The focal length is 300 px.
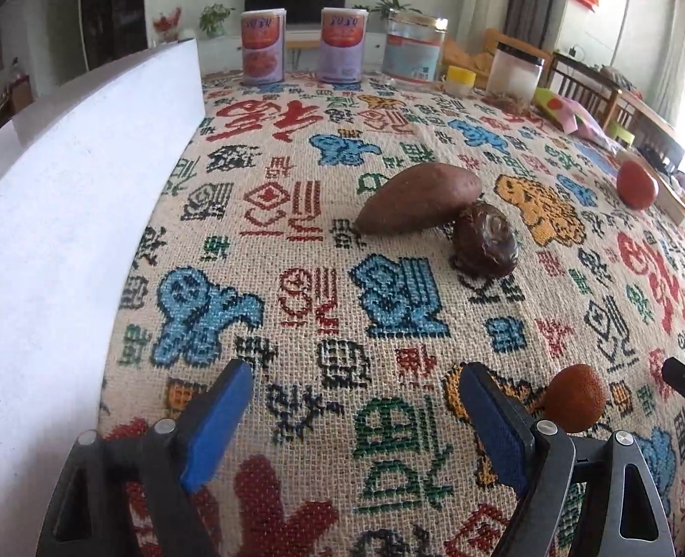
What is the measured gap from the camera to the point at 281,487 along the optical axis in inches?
3.61

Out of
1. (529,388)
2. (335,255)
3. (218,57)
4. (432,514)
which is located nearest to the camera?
(432,514)

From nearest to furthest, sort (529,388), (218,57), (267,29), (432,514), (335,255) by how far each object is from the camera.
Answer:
(432,514), (529,388), (335,255), (267,29), (218,57)

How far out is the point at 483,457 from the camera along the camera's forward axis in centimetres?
10.0

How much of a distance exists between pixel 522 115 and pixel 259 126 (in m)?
0.425

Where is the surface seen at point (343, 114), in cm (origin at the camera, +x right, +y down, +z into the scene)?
(0.0, -17.8, 29.4)

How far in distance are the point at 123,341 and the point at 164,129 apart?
0.168 m

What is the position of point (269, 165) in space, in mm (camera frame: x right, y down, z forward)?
(-57, -88, 221)

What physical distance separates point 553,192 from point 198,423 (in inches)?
12.76

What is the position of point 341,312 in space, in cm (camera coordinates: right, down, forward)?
(0.0, 1.6, 14.2)

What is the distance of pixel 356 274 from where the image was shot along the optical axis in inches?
6.18

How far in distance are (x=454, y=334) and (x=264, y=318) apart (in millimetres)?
91

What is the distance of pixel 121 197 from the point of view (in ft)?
0.454

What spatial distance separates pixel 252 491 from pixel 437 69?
50.8 centimetres

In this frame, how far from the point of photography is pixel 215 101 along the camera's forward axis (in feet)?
1.066

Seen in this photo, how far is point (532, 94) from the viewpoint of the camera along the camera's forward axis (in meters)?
0.371

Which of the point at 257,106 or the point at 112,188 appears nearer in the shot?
the point at 112,188

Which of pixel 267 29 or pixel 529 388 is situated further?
pixel 267 29

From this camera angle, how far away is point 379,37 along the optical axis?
1.993 metres

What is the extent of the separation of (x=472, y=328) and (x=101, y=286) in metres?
0.190

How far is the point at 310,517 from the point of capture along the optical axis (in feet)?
0.279

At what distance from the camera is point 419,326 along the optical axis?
0.139 metres

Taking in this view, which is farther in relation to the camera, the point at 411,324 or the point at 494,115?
the point at 494,115
